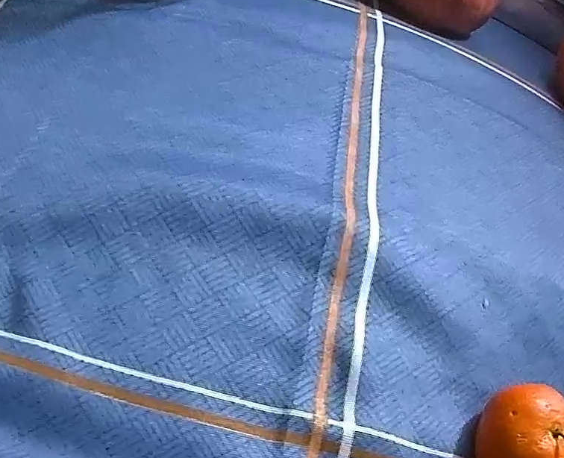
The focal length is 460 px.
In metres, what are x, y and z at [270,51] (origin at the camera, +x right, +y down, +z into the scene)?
(-0.002, -0.086, 0.209)

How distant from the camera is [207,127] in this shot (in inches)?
6.96

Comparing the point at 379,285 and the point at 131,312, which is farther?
the point at 379,285

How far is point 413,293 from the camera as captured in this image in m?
0.160

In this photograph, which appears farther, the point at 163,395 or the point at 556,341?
the point at 556,341

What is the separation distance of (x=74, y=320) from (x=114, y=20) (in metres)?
0.156

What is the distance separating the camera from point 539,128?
0.770 ft

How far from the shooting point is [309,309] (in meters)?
0.148

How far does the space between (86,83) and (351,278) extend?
13.4 centimetres

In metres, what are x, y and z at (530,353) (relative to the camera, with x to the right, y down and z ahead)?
(0.103, 0.042, 0.162)

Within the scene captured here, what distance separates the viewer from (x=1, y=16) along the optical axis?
0.197 m

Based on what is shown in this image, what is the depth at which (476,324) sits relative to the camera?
160 mm

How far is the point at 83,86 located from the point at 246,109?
0.069 metres

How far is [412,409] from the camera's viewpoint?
0.140m

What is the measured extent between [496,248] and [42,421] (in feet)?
0.598

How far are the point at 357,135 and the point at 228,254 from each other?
82 millimetres

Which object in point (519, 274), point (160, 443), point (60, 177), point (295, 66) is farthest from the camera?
point (295, 66)

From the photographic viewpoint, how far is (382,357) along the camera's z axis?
0.146m

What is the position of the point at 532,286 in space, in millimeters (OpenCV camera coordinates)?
(109, 18, 176)

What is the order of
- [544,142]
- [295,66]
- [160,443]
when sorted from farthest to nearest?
[544,142] → [295,66] → [160,443]

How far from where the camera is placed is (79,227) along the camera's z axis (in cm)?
14.4

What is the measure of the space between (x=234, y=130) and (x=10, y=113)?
9.3cm

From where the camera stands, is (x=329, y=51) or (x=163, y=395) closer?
(x=163, y=395)
